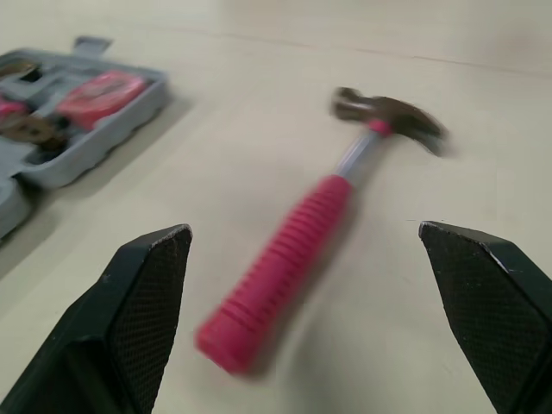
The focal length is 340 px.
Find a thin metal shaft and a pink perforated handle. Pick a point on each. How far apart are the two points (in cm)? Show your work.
Thin metal shaft: pixel (365, 146), depth ≈ 17.9 cm
Pink perforated handle: pixel (230, 338), depth ≈ 11.2 cm
Difference across the image ≈ 9.9 cm
Depth difference = 17.9 - 11.2 = 6.7 cm
Straight-line distance = sqrt(difference across the image^2 + depth difference^2) = sqrt(9.9^2 + 6.7^2) = 12.0 cm
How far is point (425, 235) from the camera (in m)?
0.096
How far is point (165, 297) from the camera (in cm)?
7.8
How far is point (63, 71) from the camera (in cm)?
28.2
